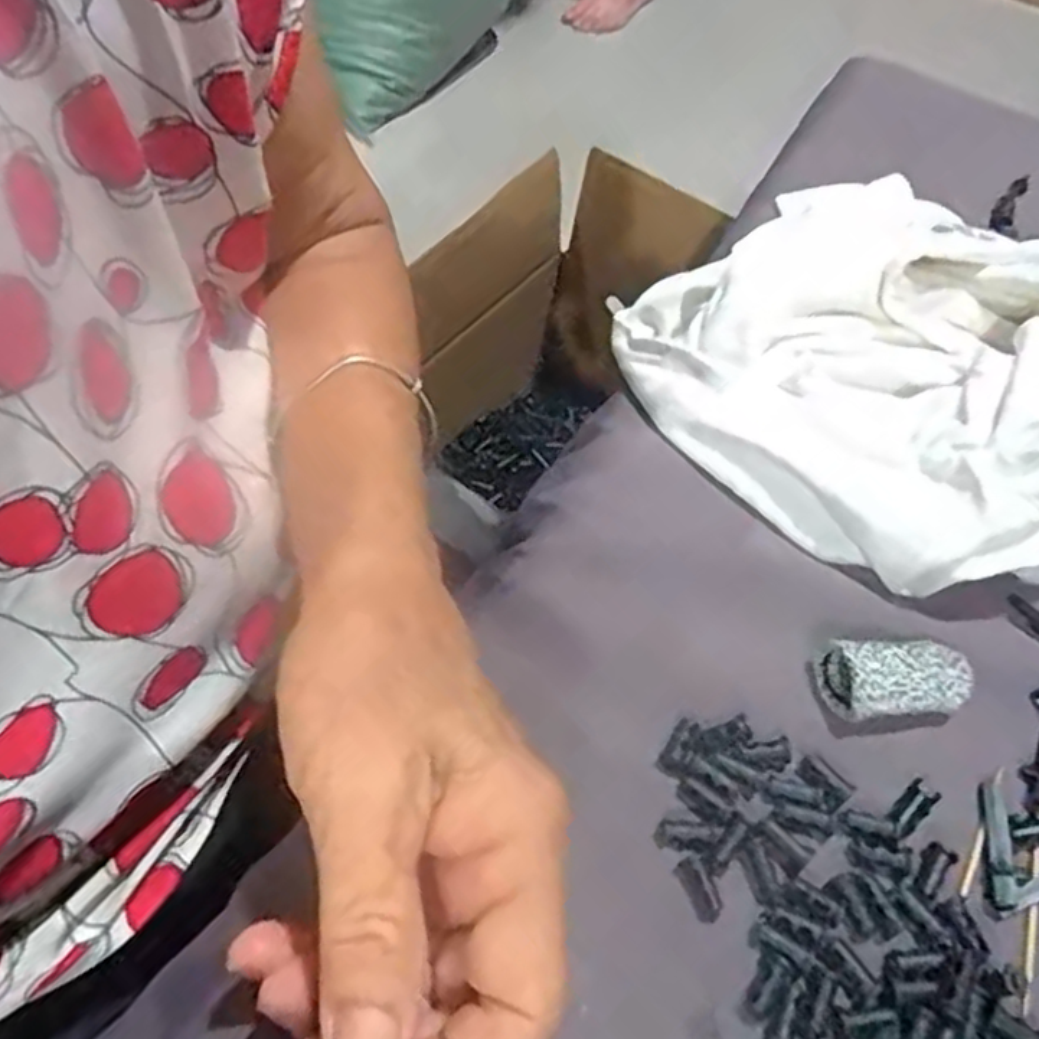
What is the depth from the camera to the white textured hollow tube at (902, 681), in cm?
27.1
